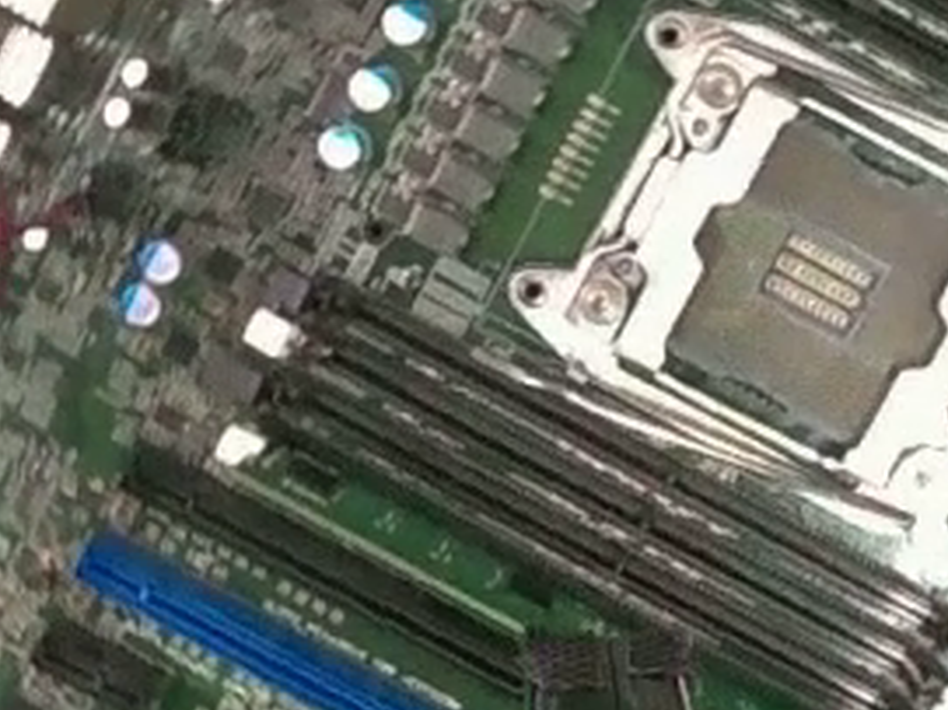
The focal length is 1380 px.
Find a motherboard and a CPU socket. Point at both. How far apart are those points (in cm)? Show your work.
Motherboard: pixel (634, 173), depth: about 26.4 cm
CPU socket: pixel (827, 278), depth: about 26.5 cm
Difference across the image: about 4.2 cm
Depth difference = 26.5 - 26.4 = 0.1 cm
Straight-line distance = sqrt(difference across the image^2 + depth difference^2) = sqrt(4.2^2 + 0.1^2) = 4.2 cm
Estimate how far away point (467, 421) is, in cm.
26.9
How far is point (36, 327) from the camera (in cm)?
27.6
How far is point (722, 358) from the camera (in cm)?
26.6
